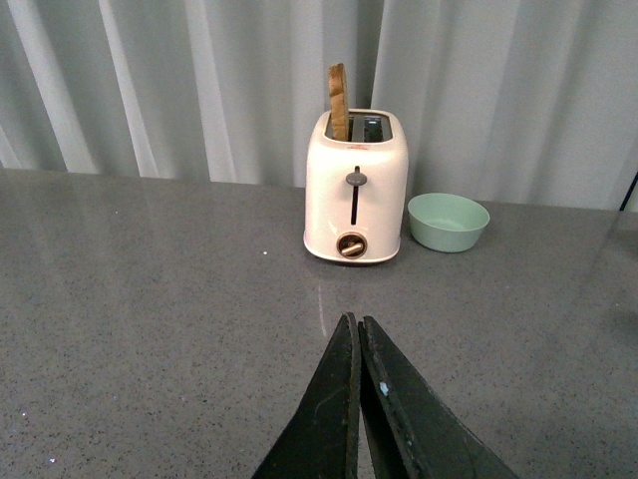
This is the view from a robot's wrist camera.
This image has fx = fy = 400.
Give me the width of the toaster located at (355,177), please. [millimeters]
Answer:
122 millimeters
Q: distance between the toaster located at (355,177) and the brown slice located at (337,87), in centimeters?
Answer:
13.1 centimeters
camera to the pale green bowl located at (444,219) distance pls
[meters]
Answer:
0.659 meters
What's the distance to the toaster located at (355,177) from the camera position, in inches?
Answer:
17.7 inches
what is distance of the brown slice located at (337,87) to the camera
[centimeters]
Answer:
49.7 centimeters
